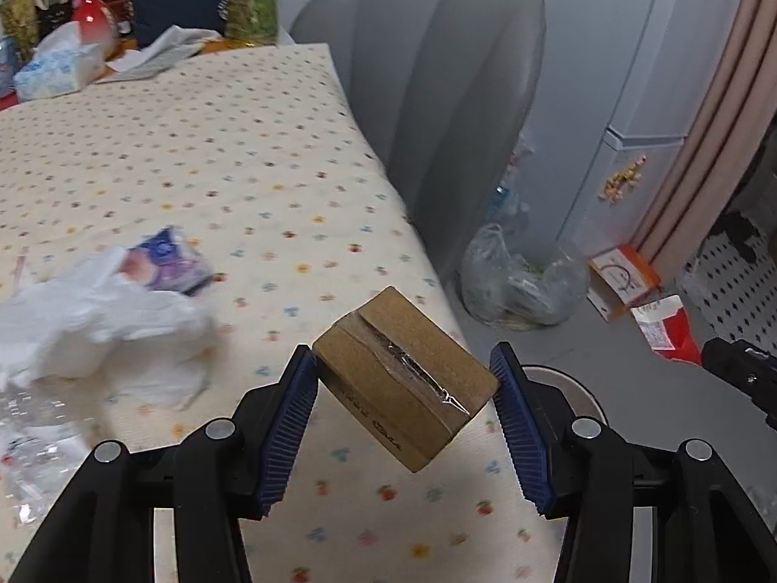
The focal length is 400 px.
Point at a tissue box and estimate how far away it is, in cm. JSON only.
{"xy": [81, 68], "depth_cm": 38.7}
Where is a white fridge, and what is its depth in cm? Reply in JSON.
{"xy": [641, 3], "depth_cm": 67.3}
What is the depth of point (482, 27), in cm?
54.5
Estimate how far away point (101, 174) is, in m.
0.284
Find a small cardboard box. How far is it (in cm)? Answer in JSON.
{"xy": [399, 374], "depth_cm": 10.3}
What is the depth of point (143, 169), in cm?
29.7
